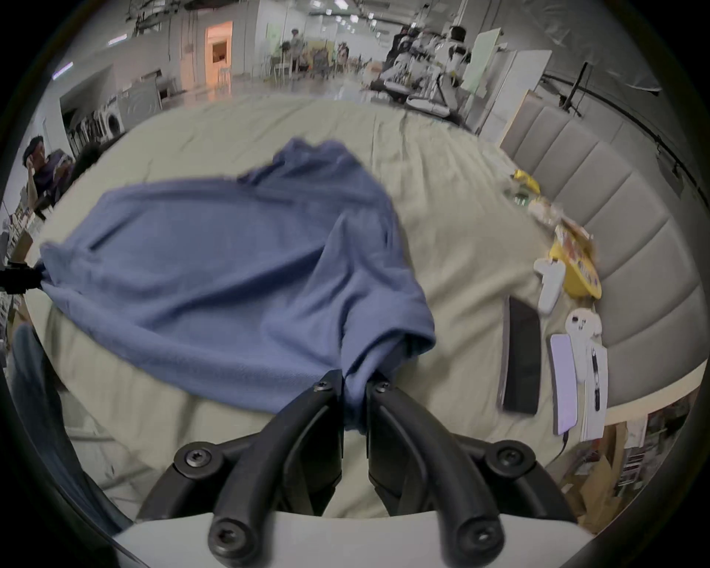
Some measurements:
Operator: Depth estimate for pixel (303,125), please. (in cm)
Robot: 41.2
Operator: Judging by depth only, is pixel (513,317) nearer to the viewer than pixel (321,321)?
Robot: nope
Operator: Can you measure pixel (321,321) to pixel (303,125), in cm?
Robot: 50.2
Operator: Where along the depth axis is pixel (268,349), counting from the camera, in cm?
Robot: 15.5
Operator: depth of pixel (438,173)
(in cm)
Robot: 37.6
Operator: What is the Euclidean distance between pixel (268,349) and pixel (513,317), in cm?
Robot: 28.7
